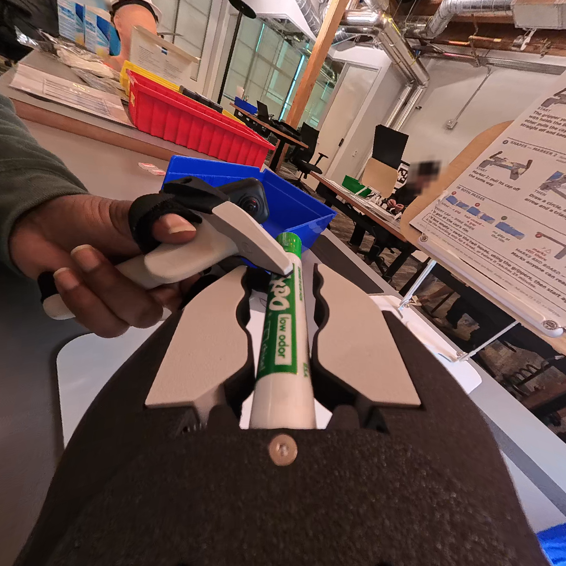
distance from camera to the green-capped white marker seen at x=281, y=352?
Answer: About 7.7 cm
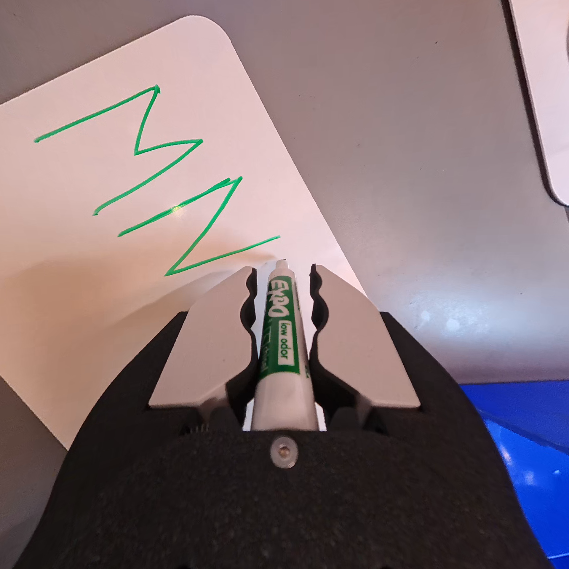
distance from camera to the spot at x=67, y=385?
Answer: About 15.5 cm
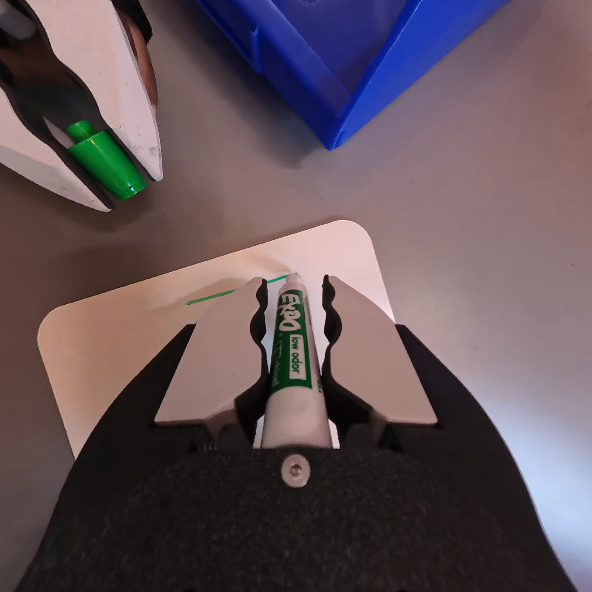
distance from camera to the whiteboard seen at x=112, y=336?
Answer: About 16.4 cm
